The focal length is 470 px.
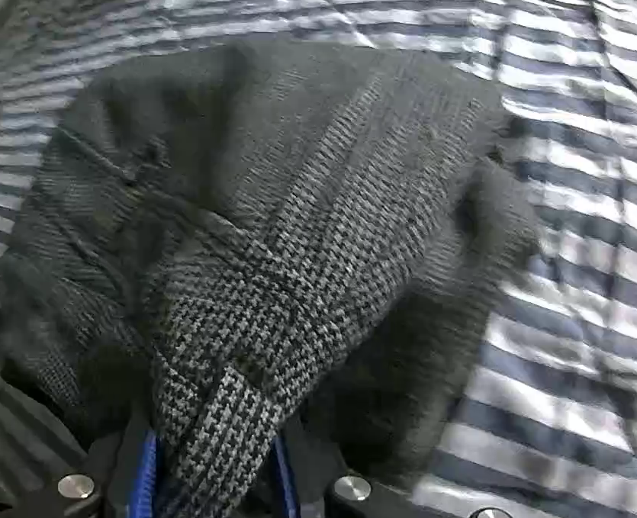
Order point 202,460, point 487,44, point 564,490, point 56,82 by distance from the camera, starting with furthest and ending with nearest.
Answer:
point 56,82
point 487,44
point 564,490
point 202,460

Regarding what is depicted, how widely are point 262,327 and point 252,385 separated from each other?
0.041 feet

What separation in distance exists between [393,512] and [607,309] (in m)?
0.130

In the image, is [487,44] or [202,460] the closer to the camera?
[202,460]

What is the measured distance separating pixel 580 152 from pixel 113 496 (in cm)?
20.8

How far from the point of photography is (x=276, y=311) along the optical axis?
102 mm

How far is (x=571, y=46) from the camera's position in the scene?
0.206 m

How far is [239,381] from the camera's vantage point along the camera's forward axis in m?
0.096

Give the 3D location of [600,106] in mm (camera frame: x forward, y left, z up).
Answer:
(190, -139, 70)

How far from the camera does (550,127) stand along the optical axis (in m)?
0.194

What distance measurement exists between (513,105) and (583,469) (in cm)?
15.8

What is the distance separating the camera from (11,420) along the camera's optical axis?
0.248 meters

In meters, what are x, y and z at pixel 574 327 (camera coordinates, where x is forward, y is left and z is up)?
(0.157, -0.096, -0.024)

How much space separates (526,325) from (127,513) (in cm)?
14.7

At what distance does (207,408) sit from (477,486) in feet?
0.361

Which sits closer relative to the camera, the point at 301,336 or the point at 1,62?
the point at 301,336

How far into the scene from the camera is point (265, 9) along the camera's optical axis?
0.294 m

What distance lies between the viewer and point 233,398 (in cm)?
9.4

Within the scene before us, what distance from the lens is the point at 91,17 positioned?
0.407 metres

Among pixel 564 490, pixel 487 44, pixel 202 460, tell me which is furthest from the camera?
pixel 487 44

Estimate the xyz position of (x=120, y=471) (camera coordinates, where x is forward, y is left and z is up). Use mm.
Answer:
(75, 34, -39)

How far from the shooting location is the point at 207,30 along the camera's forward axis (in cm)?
31.0

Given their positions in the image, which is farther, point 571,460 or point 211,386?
point 571,460
